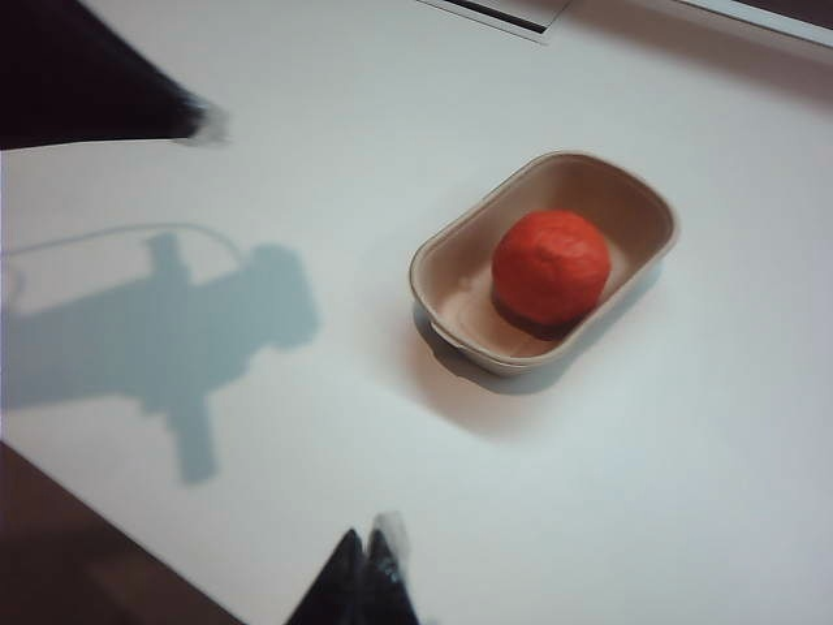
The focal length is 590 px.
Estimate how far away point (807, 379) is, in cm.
38.5
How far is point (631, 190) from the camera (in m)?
0.419
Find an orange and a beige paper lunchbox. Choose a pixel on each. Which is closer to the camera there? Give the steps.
Orange: pixel (551, 261), depth ~ 34.8 cm
Beige paper lunchbox: pixel (638, 224), depth ~ 42.1 cm
Comparison: 34.8 < 42.1
Answer: orange
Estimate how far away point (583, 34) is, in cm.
60.2
